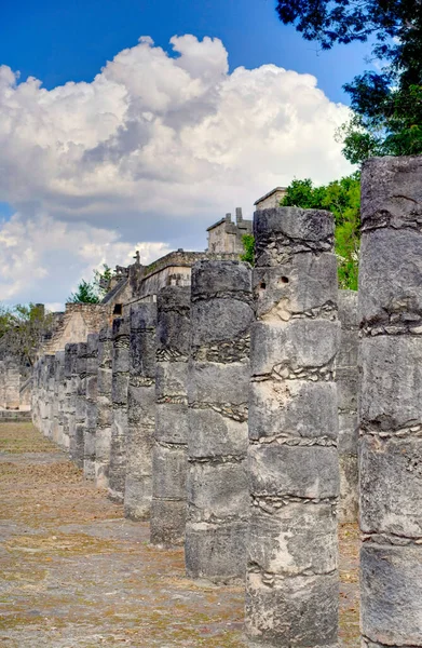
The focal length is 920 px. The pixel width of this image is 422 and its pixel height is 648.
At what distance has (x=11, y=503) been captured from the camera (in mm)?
13602

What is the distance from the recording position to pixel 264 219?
7.11m

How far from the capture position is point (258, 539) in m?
6.80

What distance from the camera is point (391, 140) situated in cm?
2000

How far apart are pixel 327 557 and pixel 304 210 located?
2610 millimetres

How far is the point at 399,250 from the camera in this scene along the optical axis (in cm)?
491

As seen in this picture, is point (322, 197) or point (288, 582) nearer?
point (288, 582)

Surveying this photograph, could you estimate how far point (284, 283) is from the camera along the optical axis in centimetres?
700

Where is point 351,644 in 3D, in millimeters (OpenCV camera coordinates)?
(997, 2275, 6543)

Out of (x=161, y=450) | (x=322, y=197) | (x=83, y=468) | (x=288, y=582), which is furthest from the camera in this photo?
(x=322, y=197)

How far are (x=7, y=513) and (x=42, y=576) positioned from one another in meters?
4.18

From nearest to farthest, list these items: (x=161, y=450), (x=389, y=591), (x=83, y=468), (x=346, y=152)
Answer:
(x=389, y=591) < (x=161, y=450) < (x=83, y=468) < (x=346, y=152)

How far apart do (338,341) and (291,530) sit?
58.0 inches

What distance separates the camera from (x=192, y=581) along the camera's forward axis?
27.8ft

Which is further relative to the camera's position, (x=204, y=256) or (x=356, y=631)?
(x=204, y=256)

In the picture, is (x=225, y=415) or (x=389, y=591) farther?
(x=225, y=415)

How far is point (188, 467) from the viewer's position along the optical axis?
350 inches

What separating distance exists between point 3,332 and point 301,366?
62.8 metres

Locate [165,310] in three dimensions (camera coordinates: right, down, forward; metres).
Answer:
(-0.51, -0.15, 10.36)

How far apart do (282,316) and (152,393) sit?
534 cm

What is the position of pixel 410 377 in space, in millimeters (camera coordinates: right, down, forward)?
(1052, 281, 4848)

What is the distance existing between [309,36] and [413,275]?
1731 cm

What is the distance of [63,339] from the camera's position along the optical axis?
121 ft
